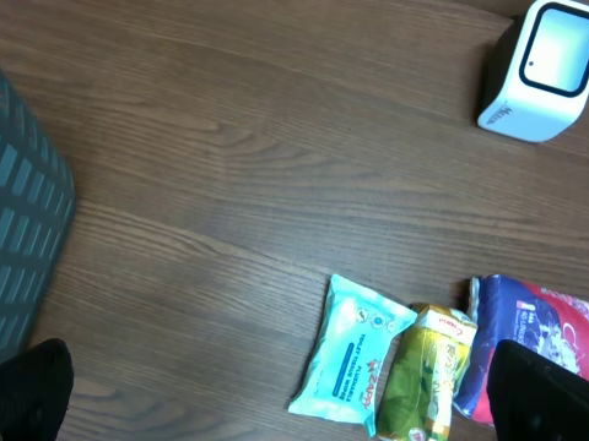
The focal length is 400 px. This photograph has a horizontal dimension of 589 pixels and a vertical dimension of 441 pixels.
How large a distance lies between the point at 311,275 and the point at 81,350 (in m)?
0.232

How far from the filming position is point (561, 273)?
1.475 feet

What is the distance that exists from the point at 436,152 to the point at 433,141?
0.013 metres

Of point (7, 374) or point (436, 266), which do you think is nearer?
point (7, 374)

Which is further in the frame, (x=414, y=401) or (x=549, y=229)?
(x=549, y=229)

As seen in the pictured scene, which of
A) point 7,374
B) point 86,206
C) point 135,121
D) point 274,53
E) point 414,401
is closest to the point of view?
point 7,374

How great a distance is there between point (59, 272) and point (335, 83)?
0.356 m

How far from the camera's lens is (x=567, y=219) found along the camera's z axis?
1.527 feet

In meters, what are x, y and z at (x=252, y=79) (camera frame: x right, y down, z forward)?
(-0.048, -0.160, 0.448)

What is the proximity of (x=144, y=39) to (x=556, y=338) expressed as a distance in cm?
51.5

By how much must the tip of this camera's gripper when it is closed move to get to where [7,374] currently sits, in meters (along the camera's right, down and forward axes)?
(-0.045, -0.007, -0.027)

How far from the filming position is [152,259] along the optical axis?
39.0 centimetres

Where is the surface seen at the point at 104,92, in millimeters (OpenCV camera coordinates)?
(-205, -139, 420)

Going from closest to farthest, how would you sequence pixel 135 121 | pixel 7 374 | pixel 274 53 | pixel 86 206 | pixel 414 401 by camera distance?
pixel 7 374
pixel 414 401
pixel 86 206
pixel 135 121
pixel 274 53

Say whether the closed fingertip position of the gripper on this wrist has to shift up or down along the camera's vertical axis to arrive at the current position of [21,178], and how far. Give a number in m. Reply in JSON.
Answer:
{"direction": "up", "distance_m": 0.062}

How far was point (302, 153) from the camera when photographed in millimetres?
437

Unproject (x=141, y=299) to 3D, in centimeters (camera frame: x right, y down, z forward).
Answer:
(-14.9, 7.7, 38.0)

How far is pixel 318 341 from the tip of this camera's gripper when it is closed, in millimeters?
305

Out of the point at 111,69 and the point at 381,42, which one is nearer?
the point at 111,69

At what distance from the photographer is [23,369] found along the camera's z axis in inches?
2.85

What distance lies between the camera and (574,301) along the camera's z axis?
1.267ft

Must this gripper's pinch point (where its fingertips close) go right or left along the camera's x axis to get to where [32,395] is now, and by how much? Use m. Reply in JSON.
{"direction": "left", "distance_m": 0.042}

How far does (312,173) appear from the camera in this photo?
434 mm

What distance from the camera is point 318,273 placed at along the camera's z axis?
410 millimetres

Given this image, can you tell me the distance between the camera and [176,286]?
1.271 ft

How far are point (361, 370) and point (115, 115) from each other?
0.357 meters

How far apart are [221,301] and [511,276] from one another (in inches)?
12.23
